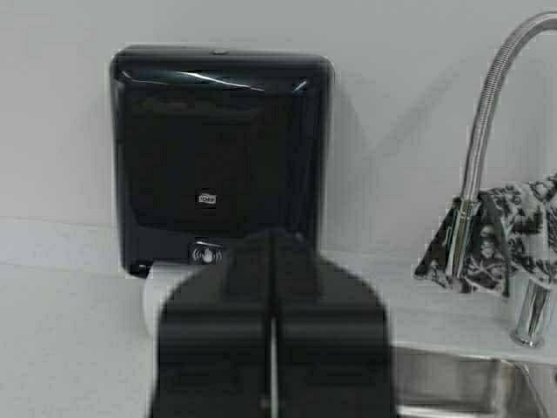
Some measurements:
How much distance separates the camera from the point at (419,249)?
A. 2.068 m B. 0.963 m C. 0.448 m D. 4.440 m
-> B
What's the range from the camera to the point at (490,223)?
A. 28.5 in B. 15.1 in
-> A
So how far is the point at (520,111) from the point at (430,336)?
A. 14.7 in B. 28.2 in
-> A
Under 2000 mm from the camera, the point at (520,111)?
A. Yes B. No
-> A
